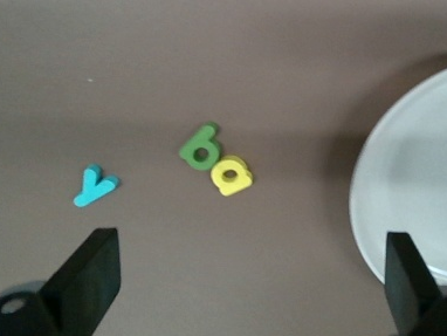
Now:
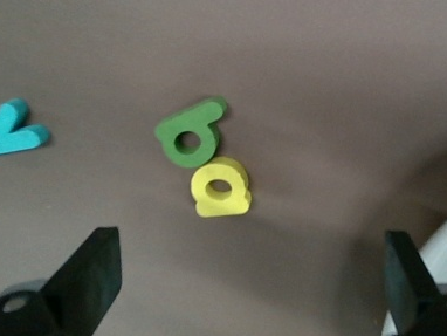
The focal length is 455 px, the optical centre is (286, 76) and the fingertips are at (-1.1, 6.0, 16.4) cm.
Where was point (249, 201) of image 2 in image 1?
[250, 176]
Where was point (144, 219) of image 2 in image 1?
[192, 209]
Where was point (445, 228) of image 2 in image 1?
[367, 144]
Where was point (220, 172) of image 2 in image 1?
[227, 165]
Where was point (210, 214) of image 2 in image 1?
[230, 193]
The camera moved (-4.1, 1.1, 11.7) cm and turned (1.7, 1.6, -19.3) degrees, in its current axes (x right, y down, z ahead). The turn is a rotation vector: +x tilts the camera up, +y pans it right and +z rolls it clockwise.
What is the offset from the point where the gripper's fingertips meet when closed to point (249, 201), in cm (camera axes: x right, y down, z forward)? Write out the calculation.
Match in image 1: (250, 176)
Lens distortion: small
With the camera's turn undone = (250, 176) rotated by (-1.7, -1.6, 19.3) degrees = (203, 170)
Parallax in x = 203 - 249 = -46 px
Pixels from centre = 203 - 286 = -83 px
Depth = (focal length × move right - pixels from centre × move ahead) / parallax = (455 × (-4.1) - (-83) × 11.7) / (-46) = (-1865.5 - (-971.1)) / (-46) = -894.4 / (-46) = 19.4 cm
Right of the camera = (x - centre x) × depth / focal length = (249 - 286) × 19.4 / 455 = -1.6 cm
Down from the camera = (y - centre y) × depth / focal length = (201 - 76) × 19.4 / 455 = 5.3 cm
Offset = (right, down, depth) - fingertips = (-1.6, 5.3, 19.4) - (-1.1, 6.0, 16.4) = (-0.5, -0.7, 3.0) cm
Between the fingers? no
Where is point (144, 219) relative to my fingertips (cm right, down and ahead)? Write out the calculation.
Match in image 1: (192, 209)
Lens distortion: small
With the camera's turn undone = (192, 209) rotated by (-1.7, -1.6, 19.3) degrees = (136, 183)
Parallax in y = 183 - 219 = -36 px
Pixels from centre = 183 - 76 = 107 px
Depth = (focal length × move down - pixels from centre × move ahead) / parallax = (455 × 1.1 - 107 × 11.7) / (-36) = (500.5 - 1251.9) / (-36) = -751.4 / (-36) = 20.9 cm
Right of the camera = (x - centre x) × depth / focal length = (144 - 286) × 20.9 / 455 = -6.5 cm
Down from the camera = (y - centre y) × depth / focal length = (219 - 76) × 20.9 / 455 = 6.6 cm
Offset = (right, down, depth) - fingertips = (-6.5, 6.6, 20.9) - (-1.1, 6.0, 16.4) = (-5.4, 0.6, 4.5) cm
Between the fingers? no
